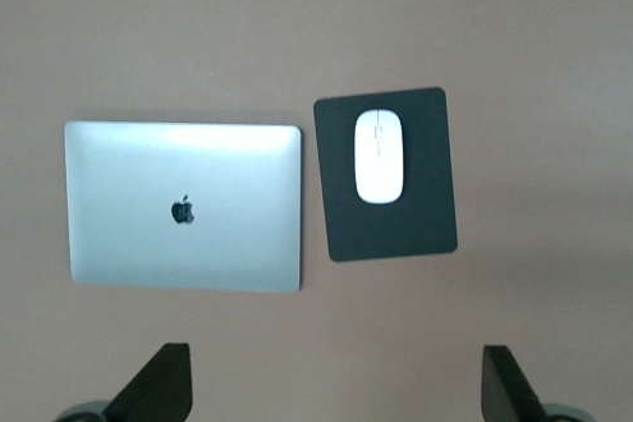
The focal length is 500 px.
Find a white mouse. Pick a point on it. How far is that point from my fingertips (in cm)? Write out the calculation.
Where the fingertips would meet: pixel (336, 370), depth ≈ 16.4 cm
White mouse: pixel (379, 129), depth ≈ 59.8 cm
Forward = object depth - fingertip depth = 59.8 - 16.4 = 43.4 cm
Right of the fingertips ≈ 2.5 cm
Down from the fingertips ≈ -12.7 cm
Distance = √(forward² + right² + down²) = √(43.4² + 2.5² + (-12.7)²) = 45.3 cm
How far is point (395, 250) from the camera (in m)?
0.630
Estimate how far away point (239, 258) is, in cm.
63.3
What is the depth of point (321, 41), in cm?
60.7
